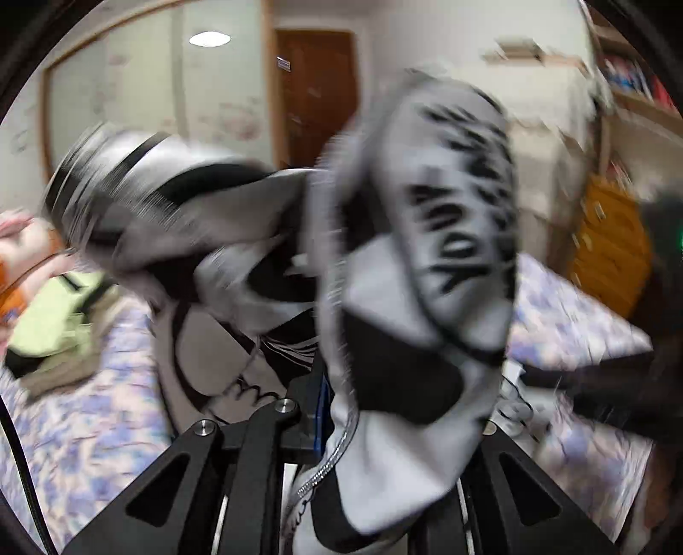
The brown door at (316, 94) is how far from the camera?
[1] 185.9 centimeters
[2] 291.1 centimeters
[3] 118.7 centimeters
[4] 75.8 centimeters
[1]
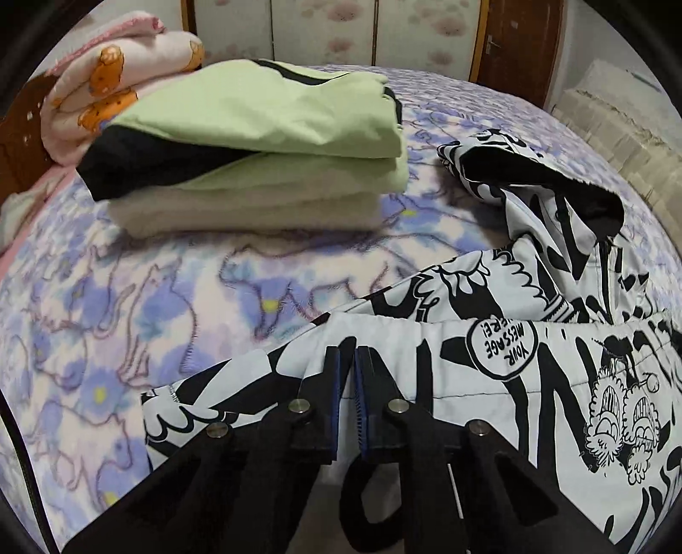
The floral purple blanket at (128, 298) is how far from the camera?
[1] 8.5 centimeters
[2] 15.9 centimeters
[2]
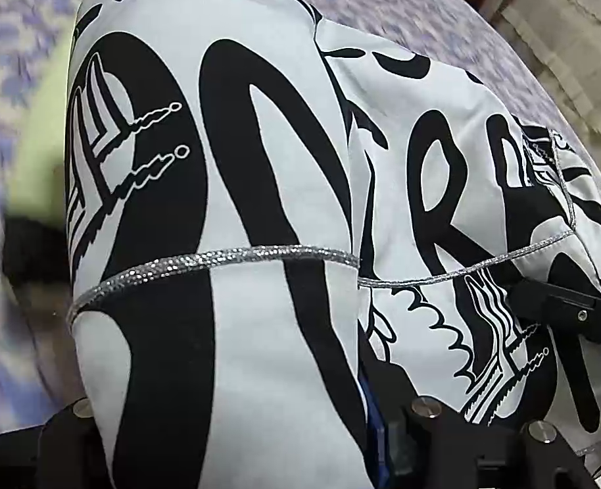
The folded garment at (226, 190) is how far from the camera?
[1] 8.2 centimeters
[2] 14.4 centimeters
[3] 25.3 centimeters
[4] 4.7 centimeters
[1]
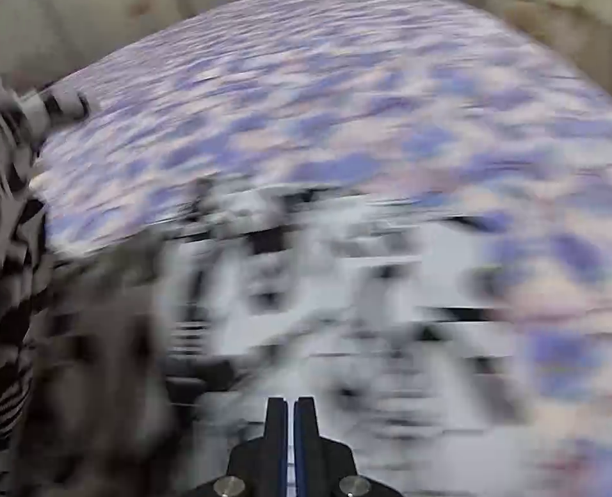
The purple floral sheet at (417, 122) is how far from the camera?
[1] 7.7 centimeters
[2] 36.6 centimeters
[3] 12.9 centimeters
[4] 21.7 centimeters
[2]
